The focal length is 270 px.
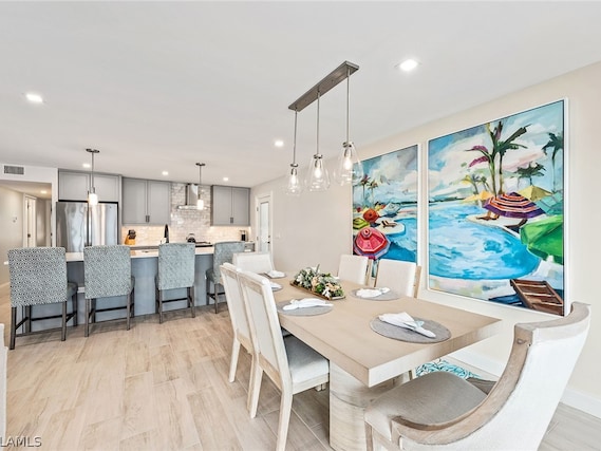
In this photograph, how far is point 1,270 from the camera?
5.47m

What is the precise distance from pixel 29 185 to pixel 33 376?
4.53 metres

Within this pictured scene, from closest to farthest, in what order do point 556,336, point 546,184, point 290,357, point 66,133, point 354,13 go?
point 556,336 < point 354,13 < point 290,357 < point 546,184 < point 66,133

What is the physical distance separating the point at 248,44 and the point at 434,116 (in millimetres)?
1983

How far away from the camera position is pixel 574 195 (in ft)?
6.38

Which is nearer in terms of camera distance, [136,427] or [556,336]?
[556,336]

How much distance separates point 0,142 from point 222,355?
3868 mm

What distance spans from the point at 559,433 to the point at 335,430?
1428 mm

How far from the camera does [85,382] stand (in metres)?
2.26

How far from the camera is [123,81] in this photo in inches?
82.2

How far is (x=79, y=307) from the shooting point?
11.7 feet

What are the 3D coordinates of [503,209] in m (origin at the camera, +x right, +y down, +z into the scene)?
(1.71, -0.13, 2.29)

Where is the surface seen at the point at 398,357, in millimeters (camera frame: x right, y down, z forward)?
(408, 546, 1131)

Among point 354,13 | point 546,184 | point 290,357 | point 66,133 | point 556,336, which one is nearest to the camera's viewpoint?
point 556,336

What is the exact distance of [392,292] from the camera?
2.19m

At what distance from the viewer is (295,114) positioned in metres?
2.67

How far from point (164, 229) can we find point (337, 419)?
240 inches

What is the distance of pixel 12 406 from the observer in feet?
6.44

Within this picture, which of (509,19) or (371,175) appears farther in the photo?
(371,175)

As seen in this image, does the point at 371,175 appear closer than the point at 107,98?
No

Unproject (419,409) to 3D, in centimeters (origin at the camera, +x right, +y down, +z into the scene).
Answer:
(52, 80, 118)

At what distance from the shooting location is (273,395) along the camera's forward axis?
2101mm

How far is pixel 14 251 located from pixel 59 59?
2.15 meters
